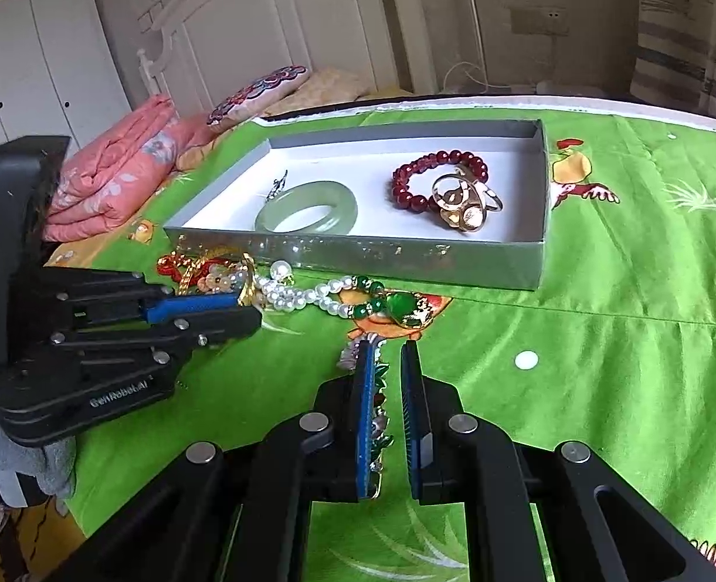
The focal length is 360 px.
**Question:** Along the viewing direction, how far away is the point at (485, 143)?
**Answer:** around 11.1 inches

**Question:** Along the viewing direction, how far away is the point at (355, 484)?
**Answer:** around 2.6 inches

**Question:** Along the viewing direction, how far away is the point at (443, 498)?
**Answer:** around 2.6 inches

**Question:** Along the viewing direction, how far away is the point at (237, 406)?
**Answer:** around 6.7 inches

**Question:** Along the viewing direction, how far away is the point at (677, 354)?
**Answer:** around 4.5 inches

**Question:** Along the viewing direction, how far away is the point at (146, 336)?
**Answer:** around 5.4 inches

